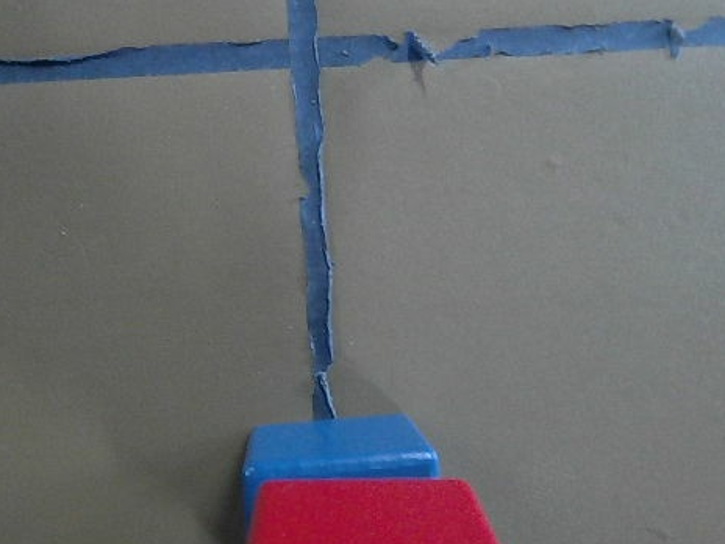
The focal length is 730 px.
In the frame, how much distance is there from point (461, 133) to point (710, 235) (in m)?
0.091

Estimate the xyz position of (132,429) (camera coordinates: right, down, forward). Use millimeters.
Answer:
(-73, 50, 230)

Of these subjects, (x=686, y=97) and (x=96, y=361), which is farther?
(x=686, y=97)

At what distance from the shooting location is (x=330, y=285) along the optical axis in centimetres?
23.6

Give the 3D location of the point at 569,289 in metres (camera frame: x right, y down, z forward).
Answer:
(0.068, 0.006, 0.246)

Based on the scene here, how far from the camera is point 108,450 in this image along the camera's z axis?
22.9 cm

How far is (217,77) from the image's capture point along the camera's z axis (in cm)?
23.2

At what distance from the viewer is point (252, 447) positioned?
0.209 m

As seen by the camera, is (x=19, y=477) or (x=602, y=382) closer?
(x=19, y=477)

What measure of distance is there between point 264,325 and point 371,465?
0.209 ft

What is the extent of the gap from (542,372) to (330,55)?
0.412 ft

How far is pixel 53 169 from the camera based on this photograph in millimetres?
227

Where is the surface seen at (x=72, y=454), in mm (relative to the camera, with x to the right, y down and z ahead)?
(-92, 58, 228)

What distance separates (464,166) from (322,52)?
60mm

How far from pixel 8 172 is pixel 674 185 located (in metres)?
0.219

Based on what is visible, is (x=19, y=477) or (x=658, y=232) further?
(x=658, y=232)

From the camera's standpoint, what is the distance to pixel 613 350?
0.247 meters

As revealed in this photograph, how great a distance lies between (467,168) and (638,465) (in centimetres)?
11.3

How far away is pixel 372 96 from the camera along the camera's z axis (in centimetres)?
23.8

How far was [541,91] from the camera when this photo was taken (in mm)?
244

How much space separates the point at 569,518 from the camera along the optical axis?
0.806ft
